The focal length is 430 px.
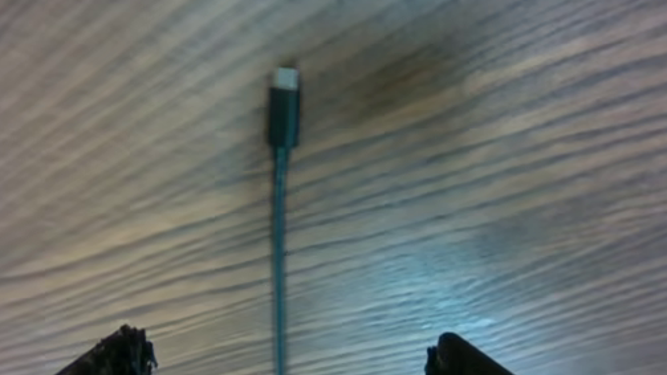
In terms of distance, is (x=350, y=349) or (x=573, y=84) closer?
(x=573, y=84)

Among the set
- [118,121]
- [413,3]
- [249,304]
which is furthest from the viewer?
[249,304]

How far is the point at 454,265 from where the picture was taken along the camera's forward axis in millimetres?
168

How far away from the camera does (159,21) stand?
14.6cm

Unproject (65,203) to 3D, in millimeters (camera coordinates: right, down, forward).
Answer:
(-114, 7, 173)

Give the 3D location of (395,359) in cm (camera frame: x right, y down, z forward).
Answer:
(2.6, 7.4, 18.6)

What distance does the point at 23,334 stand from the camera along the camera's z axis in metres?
0.200

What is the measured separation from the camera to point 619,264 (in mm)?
163

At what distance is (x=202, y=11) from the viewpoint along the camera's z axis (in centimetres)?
14.4

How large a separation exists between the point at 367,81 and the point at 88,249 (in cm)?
13.9

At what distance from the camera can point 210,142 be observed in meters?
0.159

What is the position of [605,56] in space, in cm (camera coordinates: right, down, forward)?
(8.4, -4.1, 14.0)

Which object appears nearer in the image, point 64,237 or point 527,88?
point 527,88

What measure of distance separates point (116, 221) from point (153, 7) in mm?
88

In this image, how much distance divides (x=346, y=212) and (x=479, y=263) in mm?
54

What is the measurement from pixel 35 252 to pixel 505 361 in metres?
0.210

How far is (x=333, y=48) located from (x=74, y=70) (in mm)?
97

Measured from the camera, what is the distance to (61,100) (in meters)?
0.158

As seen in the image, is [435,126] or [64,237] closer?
[435,126]

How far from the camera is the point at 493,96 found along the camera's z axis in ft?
0.481

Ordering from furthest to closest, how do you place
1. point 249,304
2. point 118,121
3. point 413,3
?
point 249,304, point 118,121, point 413,3

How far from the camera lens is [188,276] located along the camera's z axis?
0.592 ft

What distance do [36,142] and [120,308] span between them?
0.081 m
